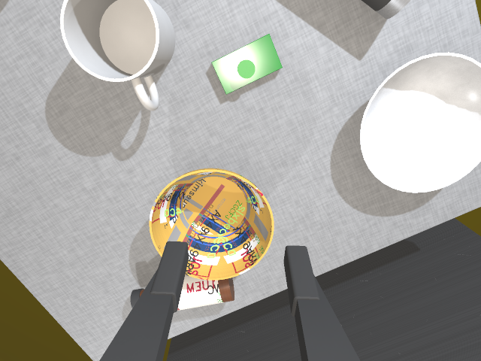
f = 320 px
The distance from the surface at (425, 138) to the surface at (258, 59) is 0.246 metres.
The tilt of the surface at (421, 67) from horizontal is 51 degrees.
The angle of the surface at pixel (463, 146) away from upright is 41 degrees.
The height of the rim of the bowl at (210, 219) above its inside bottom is 0.063 metres.
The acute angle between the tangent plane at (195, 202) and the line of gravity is 90 degrees.
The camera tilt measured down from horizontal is 70 degrees.
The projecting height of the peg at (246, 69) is 0.015 metres.
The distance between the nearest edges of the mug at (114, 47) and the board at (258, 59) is 0.046 metres.
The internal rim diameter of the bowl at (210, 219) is 0.146 metres.
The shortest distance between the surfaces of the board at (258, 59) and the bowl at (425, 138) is 0.108 metres.
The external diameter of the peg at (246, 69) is 0.020 metres.
